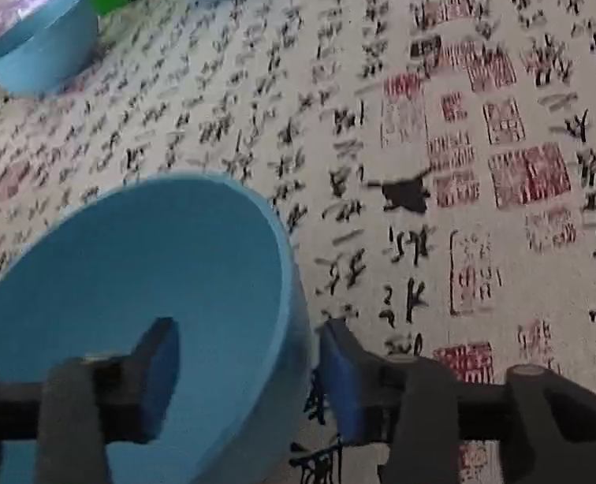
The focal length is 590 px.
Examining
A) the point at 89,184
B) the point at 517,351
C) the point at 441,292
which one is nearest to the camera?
the point at 517,351

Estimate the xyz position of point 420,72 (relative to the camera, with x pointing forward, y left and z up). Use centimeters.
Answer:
(34.1, -7.5, 10.1)

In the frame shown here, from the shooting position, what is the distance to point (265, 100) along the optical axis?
0.391 m

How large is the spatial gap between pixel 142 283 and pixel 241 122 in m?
0.190

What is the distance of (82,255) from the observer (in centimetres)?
21.9

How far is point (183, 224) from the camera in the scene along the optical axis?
0.210 metres

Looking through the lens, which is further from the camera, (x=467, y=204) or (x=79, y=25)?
(x=79, y=25)

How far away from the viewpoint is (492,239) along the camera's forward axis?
0.241 meters

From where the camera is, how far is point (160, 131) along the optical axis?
42.4cm

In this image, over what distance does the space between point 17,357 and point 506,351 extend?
0.598 feet

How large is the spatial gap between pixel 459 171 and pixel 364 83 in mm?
111

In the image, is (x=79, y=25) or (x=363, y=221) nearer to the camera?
(x=363, y=221)

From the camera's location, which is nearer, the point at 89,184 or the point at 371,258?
the point at 371,258

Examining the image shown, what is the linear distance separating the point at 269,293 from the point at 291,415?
5.4cm

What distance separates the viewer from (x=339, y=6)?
44.7cm

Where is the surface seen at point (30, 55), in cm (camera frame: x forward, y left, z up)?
(53.0, 27.0, 18.7)

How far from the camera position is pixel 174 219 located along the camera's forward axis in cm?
21.1

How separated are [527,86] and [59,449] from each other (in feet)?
0.971

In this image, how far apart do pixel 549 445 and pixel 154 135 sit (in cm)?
39.6

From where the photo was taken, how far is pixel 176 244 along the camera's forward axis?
214mm

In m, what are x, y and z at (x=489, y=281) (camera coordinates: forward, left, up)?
(0.228, -0.077, -0.017)

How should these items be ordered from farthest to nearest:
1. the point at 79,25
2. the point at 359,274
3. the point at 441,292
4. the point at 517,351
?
the point at 79,25
the point at 359,274
the point at 441,292
the point at 517,351

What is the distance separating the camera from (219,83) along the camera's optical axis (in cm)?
43.6
